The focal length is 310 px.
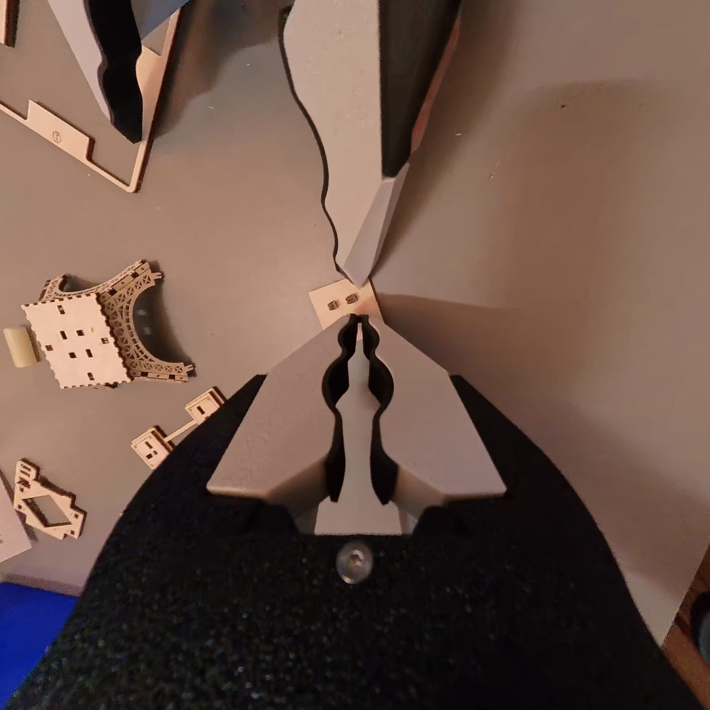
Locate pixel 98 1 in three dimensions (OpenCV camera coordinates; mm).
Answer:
(-76, -104, 90)

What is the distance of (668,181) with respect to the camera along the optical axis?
11.9 cm

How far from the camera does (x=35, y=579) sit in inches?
11.94

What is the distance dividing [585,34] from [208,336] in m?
0.21

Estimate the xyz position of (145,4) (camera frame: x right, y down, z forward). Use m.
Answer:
(-0.073, -0.123, 0.107)

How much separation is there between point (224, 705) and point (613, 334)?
0.18 m

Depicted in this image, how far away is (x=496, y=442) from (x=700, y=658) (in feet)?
2.68

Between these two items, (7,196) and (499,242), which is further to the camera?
(7,196)

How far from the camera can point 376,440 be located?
76 mm

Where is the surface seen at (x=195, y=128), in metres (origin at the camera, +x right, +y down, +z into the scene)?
(-0.075, -0.107, 0.144)

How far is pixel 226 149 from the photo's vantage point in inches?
5.69

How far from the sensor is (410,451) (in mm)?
73

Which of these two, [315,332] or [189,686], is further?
[315,332]

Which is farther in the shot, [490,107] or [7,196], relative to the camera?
[7,196]

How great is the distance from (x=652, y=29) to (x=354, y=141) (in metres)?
0.12

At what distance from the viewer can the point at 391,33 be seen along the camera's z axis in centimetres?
6.1

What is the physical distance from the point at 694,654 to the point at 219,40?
0.95 m

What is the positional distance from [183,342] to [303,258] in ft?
0.30

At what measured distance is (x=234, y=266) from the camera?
0.535 feet

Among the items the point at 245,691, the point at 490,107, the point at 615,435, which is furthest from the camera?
the point at 615,435

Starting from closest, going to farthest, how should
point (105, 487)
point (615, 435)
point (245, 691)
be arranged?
point (245, 691) < point (615, 435) < point (105, 487)

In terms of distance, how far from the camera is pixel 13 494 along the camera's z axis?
26.3 centimetres

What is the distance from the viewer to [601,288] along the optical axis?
0.14 meters
